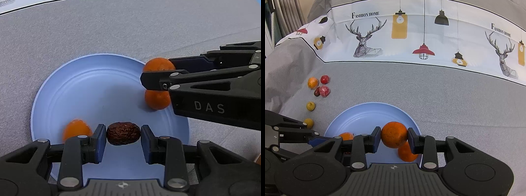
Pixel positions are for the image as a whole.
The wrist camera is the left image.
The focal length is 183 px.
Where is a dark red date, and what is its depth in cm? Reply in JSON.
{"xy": [123, 133], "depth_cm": 14.0}
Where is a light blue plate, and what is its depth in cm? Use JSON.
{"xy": [86, 87], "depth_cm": 24.6}
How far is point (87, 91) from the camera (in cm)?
24.4
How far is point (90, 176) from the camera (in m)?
0.186
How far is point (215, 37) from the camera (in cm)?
41.9
